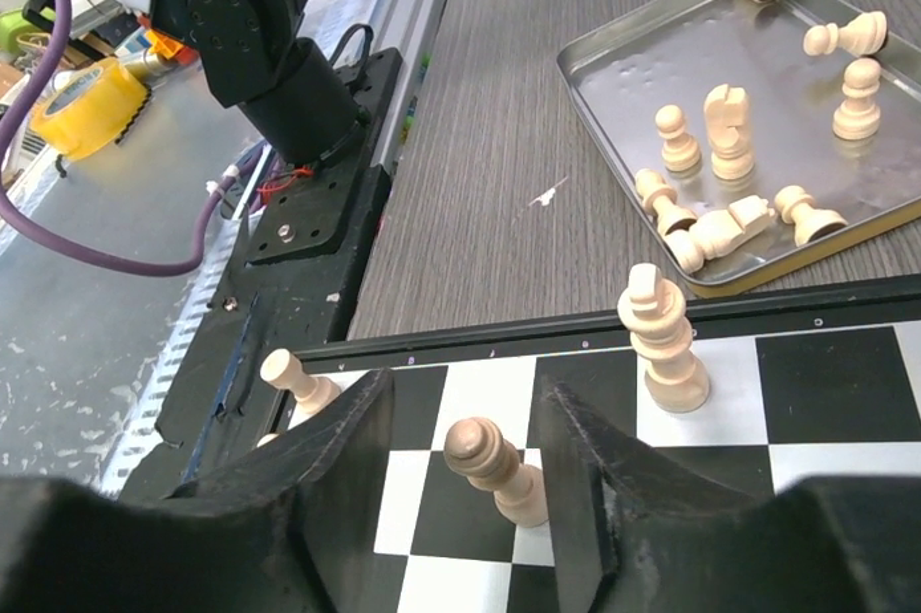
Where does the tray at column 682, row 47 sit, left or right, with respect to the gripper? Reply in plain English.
That's right.
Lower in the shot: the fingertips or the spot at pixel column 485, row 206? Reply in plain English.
The fingertips are lower in the shot.
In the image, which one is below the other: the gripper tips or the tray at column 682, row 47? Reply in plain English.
The gripper tips appear below the tray at column 682, row 47 in the image.
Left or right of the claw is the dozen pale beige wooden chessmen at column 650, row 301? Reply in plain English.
Pretty sure it's right.
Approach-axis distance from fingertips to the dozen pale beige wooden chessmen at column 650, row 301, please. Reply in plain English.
Around 0.008 m to go.
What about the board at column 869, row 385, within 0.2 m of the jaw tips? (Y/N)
Y
